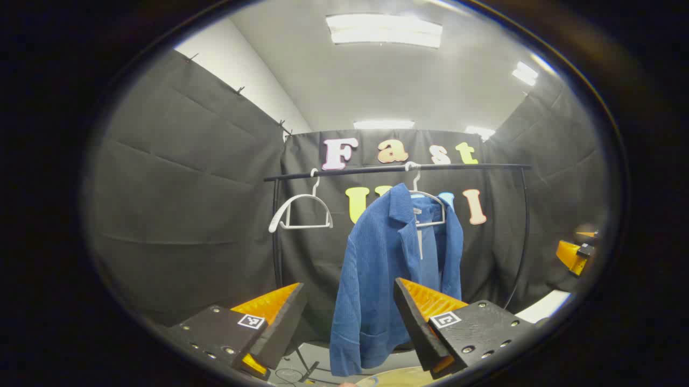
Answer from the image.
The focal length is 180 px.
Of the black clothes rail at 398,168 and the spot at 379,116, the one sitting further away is the spot at 379,116.
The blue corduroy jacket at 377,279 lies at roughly 307 mm from the camera.
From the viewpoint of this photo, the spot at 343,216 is 1147 mm away.
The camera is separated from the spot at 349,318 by 247 mm.
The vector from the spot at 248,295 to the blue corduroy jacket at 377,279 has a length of 834 mm.
